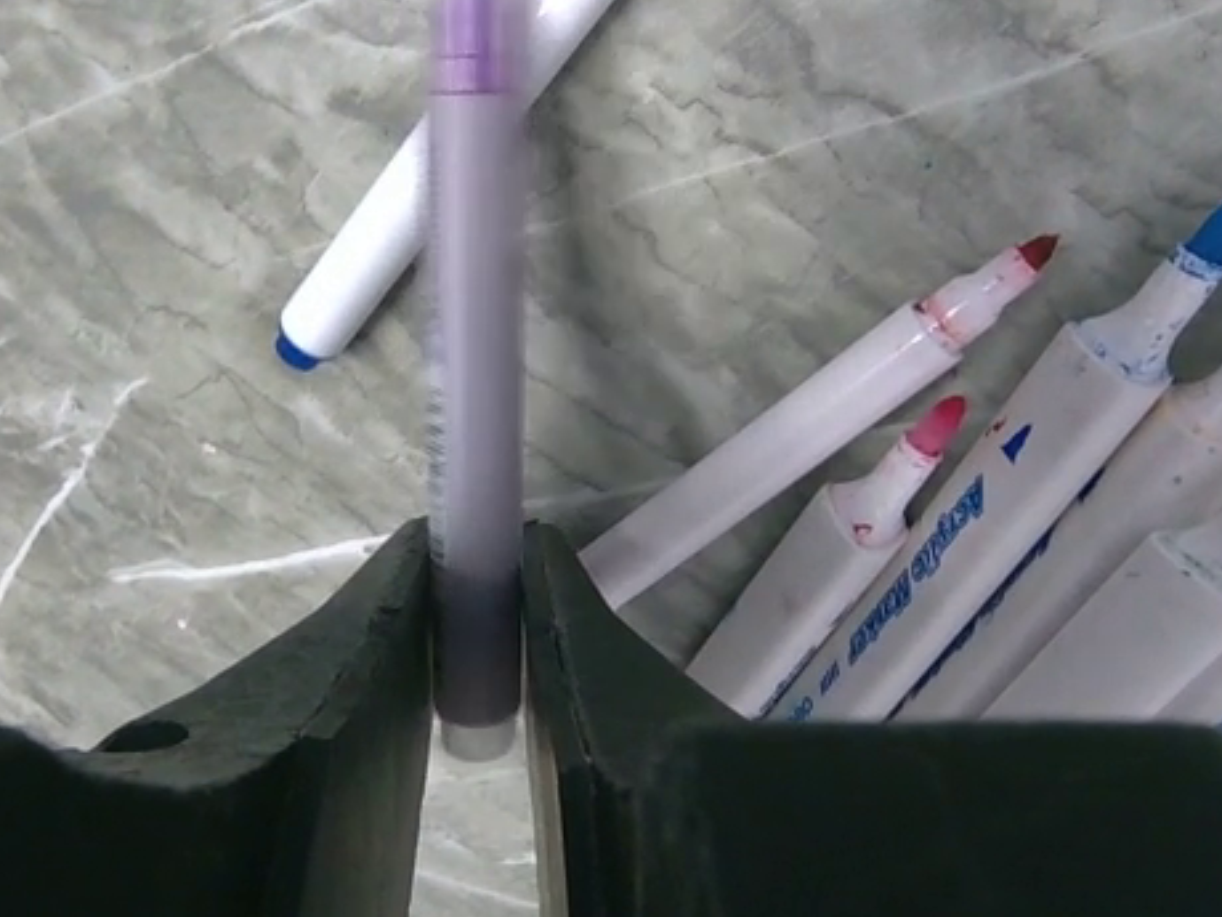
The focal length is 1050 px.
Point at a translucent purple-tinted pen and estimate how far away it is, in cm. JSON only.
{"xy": [474, 104], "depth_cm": 11.4}
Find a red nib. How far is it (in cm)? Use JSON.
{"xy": [928, 437], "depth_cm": 12.4}
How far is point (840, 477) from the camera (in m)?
0.138
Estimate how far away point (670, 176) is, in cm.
12.5
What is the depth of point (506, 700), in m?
0.134
